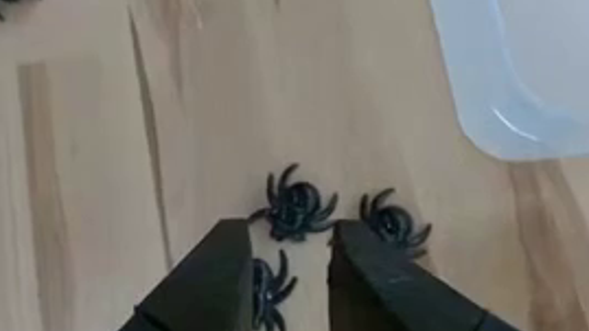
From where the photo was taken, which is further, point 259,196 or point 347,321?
point 259,196

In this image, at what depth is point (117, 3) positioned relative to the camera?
0.859ft

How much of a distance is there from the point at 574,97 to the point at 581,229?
4.7 centimetres

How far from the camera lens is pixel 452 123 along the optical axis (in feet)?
0.839

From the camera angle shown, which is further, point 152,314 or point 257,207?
point 257,207

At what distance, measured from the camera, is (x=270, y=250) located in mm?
239

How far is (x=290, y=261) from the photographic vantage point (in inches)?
9.41

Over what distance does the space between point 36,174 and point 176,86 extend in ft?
0.191

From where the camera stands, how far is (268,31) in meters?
0.262

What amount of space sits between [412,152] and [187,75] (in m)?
0.084

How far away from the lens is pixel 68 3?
10.27 inches

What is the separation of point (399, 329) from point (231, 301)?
0.71 inches

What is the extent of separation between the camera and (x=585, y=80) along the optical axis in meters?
0.262

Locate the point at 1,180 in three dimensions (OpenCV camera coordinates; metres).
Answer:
(-0.102, 0.005, 0.241)

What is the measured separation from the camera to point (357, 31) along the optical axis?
0.264 metres

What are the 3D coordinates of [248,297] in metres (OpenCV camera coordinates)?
(-0.006, 0.015, 0.084)
